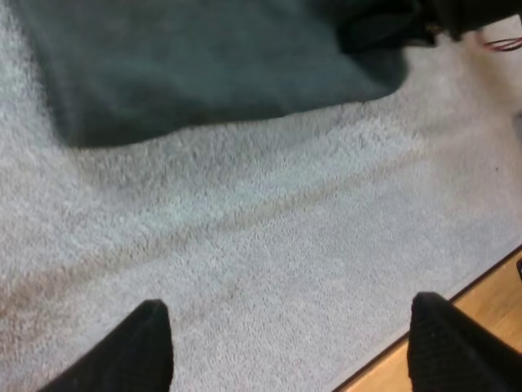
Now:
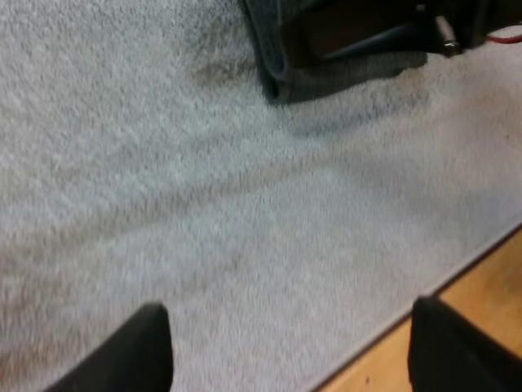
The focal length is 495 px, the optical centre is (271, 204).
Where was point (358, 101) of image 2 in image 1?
[347, 141]
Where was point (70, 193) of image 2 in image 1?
[79, 235]
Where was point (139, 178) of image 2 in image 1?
[141, 220]
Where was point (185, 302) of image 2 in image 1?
[184, 330]
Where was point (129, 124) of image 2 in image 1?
[133, 172]
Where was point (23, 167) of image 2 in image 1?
[38, 214]
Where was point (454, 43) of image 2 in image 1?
moved
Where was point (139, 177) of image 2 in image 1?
[141, 219]
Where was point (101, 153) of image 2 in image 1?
[107, 198]
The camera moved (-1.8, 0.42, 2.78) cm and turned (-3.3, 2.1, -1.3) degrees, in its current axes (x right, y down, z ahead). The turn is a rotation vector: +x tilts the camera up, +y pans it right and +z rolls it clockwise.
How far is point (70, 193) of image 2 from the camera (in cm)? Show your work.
Match in image 1: (79, 235)
Lens distortion: small
With the camera's turn undone = (79, 235) rotated by (3.3, -2.1, 1.3) degrees = (58, 202)
Parallax in x = 58 - 70 = -12 px
Pixels from centre = 58 - 271 = -213 px
Depth = (focal length * move right - pixels from centre * move ahead) / parallax = (495 * (-1.8) - (-213) * 2.78) / (-12) = (-891 - (-592.14)) / (-12) = -298.86 / (-12) = 24.9 cm
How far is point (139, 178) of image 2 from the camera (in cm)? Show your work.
Match in image 1: (141, 220)
Lens distortion: small
With the camera's turn undone = (141, 220) rotated by (3.3, -2.1, 1.3) degrees = (121, 188)
Parallax in x = 121 - 139 = -18 px
Pixels from centre = 121 - 271 = -150 px
Depth = (focal length * move right - pixels from centre * move ahead) / parallax = (495 * (-1.8) - (-150) * 2.78) / (-18) = (-891 - (-417)) / (-18) = -474 / (-18) = 26.3 cm
